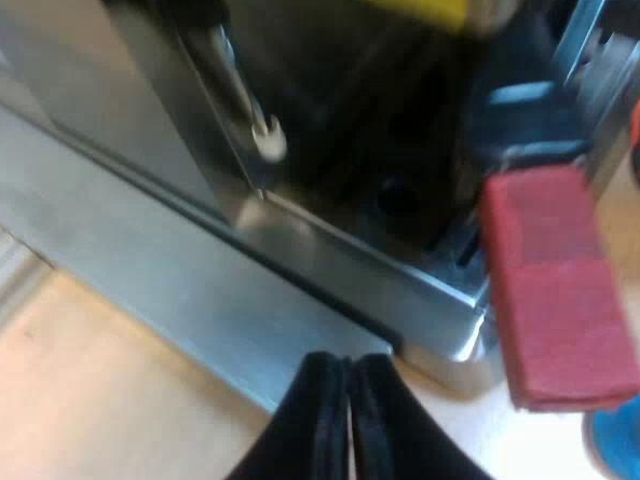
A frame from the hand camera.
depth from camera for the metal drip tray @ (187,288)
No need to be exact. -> 30cm.
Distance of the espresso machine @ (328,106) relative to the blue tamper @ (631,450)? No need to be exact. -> 21cm.
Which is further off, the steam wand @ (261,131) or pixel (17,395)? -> Pixel (17,395).
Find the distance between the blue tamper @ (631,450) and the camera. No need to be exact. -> 28cm.
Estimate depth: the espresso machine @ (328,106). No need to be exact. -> 33cm.
